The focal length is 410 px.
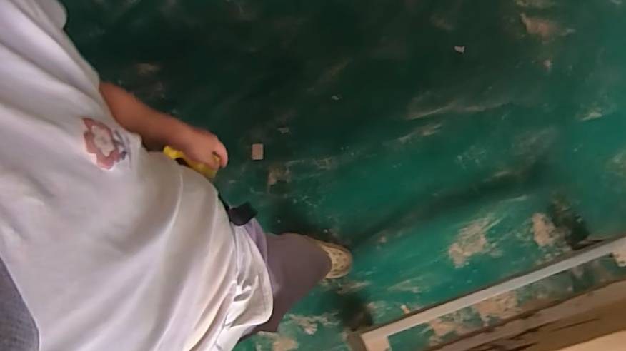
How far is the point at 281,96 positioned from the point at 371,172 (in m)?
0.471

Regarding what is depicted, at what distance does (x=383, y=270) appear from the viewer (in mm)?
1493

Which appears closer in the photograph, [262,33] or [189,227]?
[189,227]

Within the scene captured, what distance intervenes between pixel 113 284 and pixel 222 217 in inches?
10.45

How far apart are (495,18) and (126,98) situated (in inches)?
62.05

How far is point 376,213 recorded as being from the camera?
1516mm

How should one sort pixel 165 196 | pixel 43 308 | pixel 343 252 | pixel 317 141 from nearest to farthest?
pixel 43 308 → pixel 165 196 → pixel 343 252 → pixel 317 141

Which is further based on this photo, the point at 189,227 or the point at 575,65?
the point at 575,65

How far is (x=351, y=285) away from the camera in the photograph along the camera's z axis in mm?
1486

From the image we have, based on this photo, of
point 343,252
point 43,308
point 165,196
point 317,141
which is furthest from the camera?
point 317,141

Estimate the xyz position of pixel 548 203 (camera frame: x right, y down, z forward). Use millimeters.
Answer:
(887, 106, 1535)

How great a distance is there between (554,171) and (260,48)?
124.3 centimetres

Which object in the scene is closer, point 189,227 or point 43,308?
point 43,308

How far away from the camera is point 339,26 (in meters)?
1.638

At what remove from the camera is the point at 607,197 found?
1533 mm

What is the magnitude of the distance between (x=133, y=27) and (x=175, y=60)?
0.695ft

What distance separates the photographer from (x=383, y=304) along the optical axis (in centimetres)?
146.8

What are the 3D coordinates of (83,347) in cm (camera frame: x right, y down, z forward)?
(-14.6, 10.9, 25.9)

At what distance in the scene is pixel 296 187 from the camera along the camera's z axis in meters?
1.554

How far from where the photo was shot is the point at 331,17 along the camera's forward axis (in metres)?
1.645

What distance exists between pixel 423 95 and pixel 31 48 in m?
1.489

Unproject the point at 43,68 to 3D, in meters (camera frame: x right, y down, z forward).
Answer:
(-0.188, -0.074, 0.284)

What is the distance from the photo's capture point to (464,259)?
149.7cm
